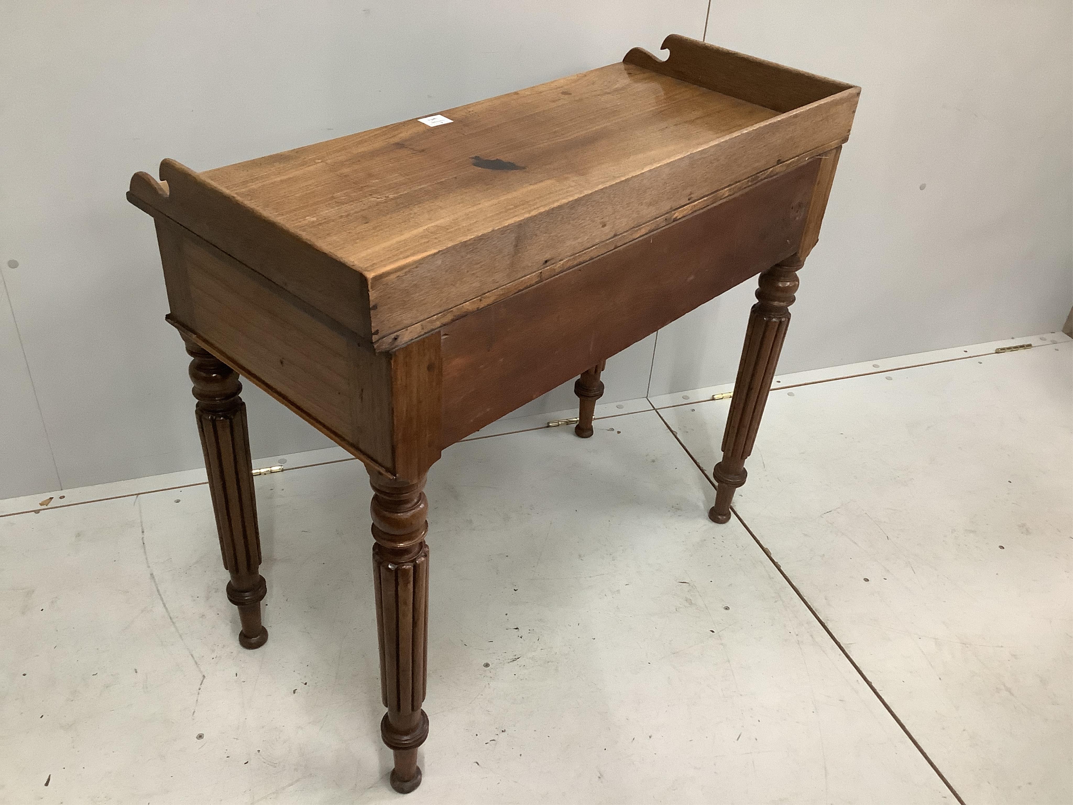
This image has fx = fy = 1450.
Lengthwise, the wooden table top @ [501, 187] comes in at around 93 centimetres.
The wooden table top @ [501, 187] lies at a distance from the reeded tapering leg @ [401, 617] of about 56 centimetres.
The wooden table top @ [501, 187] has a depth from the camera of 184 centimetres.
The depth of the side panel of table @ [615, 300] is 190 centimetres.
